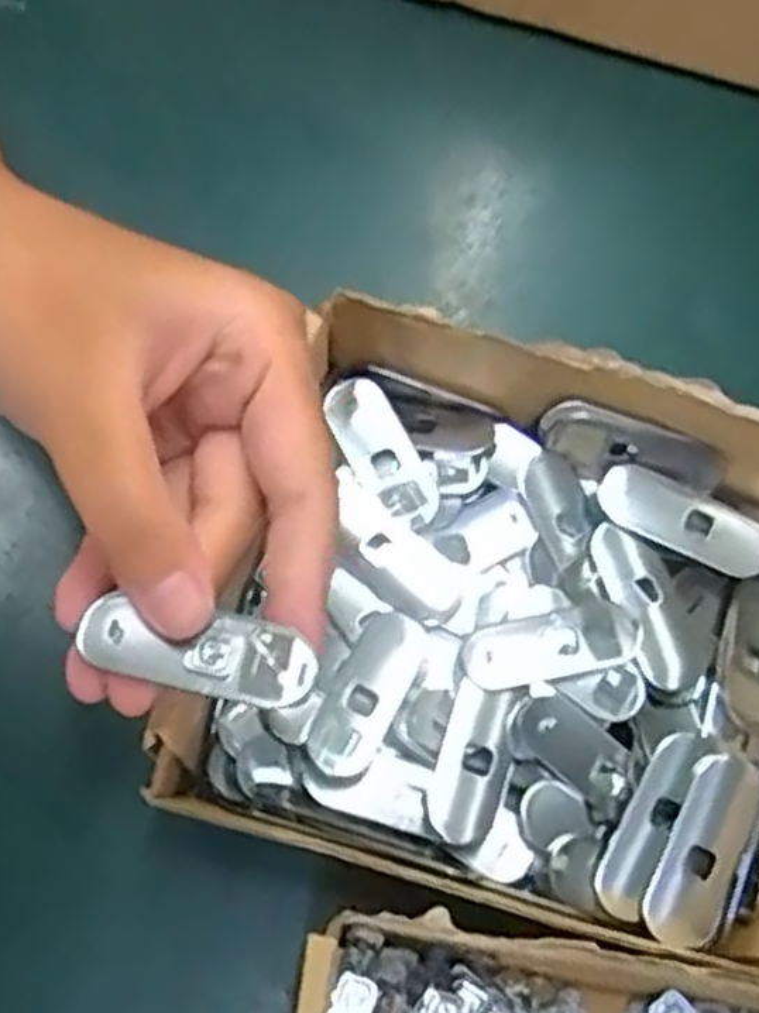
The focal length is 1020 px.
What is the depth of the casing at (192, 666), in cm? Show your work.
Endpoints: (76, 626), (317, 676)
Physical size: about 5.1 cm
Apparent size = sqrt((317 - 76)^2 + (676 - 626)^2) = 246 px
Distance = focal length * physical size / apparent size = 1020 * 5.1 / 246 = 21.1 cm
